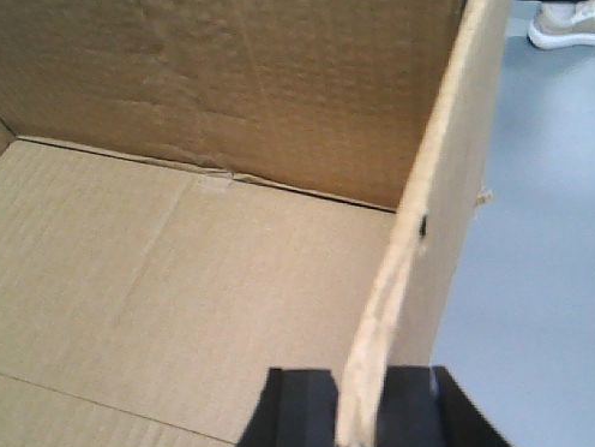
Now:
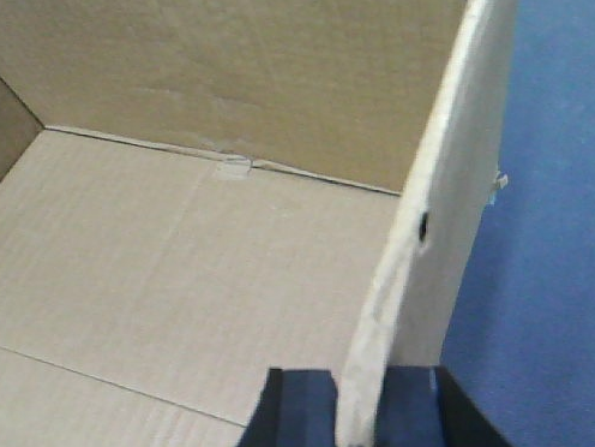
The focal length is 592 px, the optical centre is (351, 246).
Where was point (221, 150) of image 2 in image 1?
[202, 163]
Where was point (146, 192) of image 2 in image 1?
[123, 203]
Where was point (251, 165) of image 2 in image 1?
[232, 178]
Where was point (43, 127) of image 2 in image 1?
[15, 138]
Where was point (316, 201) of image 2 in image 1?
[299, 211]
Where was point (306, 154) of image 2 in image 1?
[289, 163]
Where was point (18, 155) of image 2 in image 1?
out of view
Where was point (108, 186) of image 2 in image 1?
[83, 197]
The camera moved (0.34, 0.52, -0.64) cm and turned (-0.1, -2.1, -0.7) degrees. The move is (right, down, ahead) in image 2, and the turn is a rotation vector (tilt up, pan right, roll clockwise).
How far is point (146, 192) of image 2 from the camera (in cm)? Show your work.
Match in image 1: (123, 203)
Lens distortion: small
Corrected for the turn = (123, 203) rotated by (0.1, 2.1, 0.7) degrees = (148, 200)
Disparity in y = 200 - 192 = 8 px, too small to triangulate
Depth by eye ≈ 36.4 cm
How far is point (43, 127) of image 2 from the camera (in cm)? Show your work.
Match in image 1: (15, 138)
Lens distortion: small
Corrected for the turn = (15, 138) rotated by (0.1, 2.1, 0.7) degrees = (44, 135)
Disparity in y = 135 - 127 = 8 px, too small to triangulate
Depth by eye ≈ 41.3 cm
